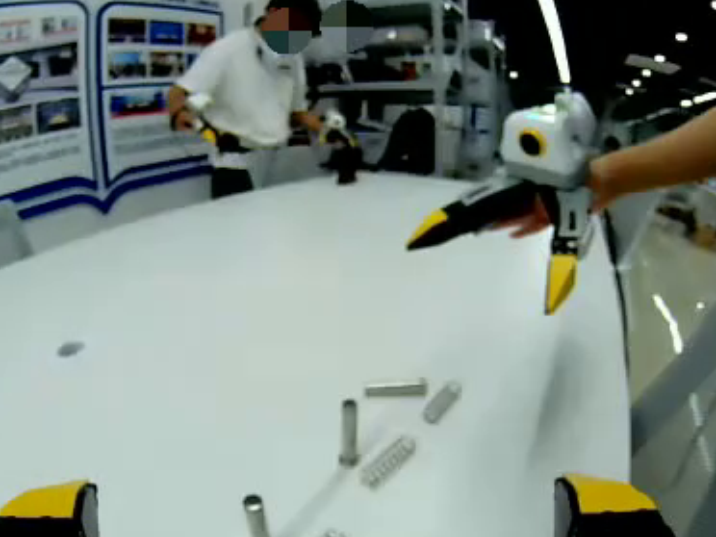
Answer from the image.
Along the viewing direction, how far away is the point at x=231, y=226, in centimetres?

96.1 centimetres

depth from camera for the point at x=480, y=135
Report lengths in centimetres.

325.1 centimetres

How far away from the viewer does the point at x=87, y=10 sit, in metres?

1.521 metres

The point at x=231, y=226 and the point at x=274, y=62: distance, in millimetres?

823 millimetres

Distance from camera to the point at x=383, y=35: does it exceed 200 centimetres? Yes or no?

Yes

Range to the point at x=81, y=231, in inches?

74.2 inches

